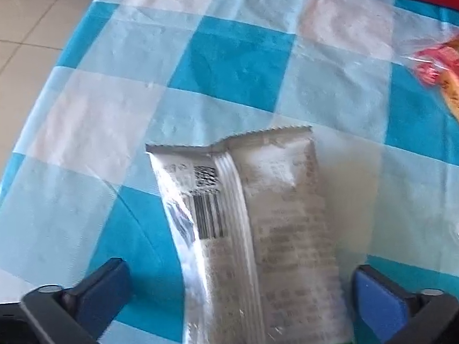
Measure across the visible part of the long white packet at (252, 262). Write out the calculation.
Real size ≈ 5.6 cm
Opposite edges: (183, 274), (334, 249)
Size in the image = √((334 - 183)² + (274 - 249)²) = 153 px
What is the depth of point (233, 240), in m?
0.137
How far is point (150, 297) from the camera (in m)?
0.153
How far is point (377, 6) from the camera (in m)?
0.233
